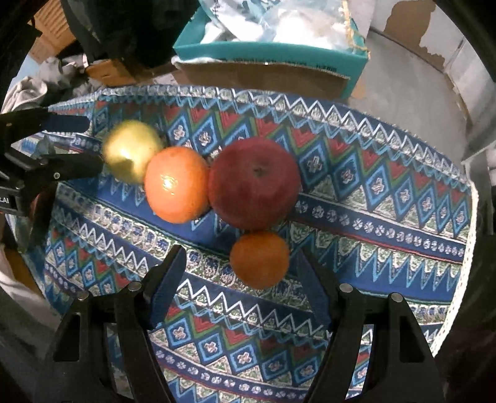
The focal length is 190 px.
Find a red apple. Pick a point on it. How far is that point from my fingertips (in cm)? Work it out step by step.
Where the fingertips would meet: pixel (241, 253), depth: about 12.9 cm
Red apple: pixel (254, 179), depth: about 11.8 cm
Ahead = object depth - fingertip depth = 11.8 - 12.9 = -1.1 cm
Right of the fingertips: about 0.8 cm
Down from the fingertips: about -4.9 cm
Distance = sqrt(ahead^2 + right^2 + down^2) = sqrt((-1.1)^2 + 0.8^2 + (-4.9)^2) = 5.1 cm
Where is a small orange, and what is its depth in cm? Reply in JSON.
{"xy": [176, 177], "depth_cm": 12.9}
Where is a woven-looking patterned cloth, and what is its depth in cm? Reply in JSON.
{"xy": [383, 210], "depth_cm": 15.0}
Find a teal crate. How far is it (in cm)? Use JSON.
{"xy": [348, 64], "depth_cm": 21.9}
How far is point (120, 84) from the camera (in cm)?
68.0
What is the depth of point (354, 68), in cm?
22.2
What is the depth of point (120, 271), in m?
0.181
